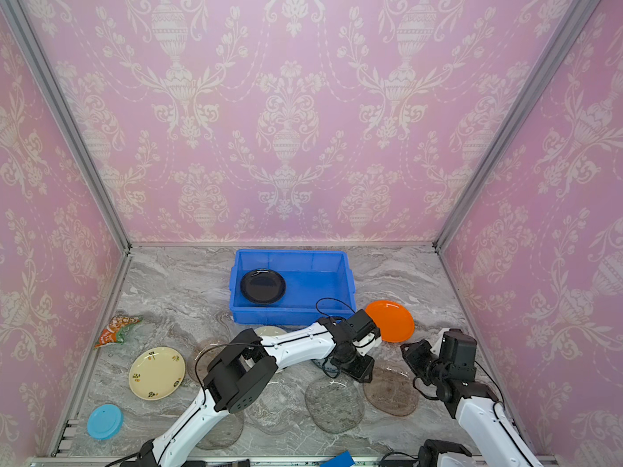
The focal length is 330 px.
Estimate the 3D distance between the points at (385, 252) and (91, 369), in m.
1.047
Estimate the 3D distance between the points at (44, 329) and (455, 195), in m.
1.293
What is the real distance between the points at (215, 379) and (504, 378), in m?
0.862
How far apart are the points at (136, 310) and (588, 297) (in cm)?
117.0
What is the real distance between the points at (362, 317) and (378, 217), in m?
0.548
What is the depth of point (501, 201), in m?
0.961
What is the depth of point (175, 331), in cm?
101.0
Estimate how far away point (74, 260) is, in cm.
96.5
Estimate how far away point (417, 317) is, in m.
1.037
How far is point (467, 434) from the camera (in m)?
0.813
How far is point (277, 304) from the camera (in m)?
1.073
